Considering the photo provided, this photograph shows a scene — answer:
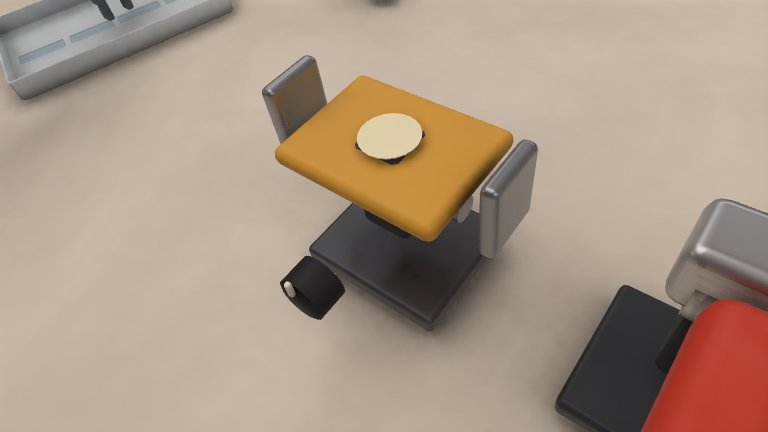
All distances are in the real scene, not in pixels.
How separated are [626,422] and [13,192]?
741 millimetres

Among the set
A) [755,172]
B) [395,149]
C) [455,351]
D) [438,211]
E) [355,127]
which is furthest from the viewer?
[755,172]

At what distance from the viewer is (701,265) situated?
0.273 m

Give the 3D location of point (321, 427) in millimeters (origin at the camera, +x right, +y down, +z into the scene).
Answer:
(-53, 179, 447)

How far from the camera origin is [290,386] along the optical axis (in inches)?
18.62

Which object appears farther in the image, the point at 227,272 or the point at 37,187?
the point at 37,187

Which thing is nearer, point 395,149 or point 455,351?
point 395,149

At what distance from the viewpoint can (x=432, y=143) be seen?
1.353 ft

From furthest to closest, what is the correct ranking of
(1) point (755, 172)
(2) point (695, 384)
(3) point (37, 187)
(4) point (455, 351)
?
1. (3) point (37, 187)
2. (1) point (755, 172)
3. (4) point (455, 351)
4. (2) point (695, 384)

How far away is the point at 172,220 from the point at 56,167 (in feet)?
0.715

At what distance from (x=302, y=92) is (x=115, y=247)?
1.012 ft

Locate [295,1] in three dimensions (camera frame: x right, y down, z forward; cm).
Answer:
(-15.0, -36.4, 89.9)

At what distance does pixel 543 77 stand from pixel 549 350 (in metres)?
0.384

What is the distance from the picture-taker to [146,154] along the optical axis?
0.696m

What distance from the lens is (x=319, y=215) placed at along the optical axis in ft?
1.949

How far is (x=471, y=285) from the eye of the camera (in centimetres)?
51.5

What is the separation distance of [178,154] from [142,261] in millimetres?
167

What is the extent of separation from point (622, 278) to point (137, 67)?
754mm

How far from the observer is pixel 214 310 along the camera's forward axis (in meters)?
0.533

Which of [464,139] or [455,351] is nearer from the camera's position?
[464,139]

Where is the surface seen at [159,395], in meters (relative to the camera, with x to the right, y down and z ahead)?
(-0.205, 0.164, 0.483)

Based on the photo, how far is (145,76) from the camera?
812mm

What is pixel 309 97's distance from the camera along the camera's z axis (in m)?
0.471
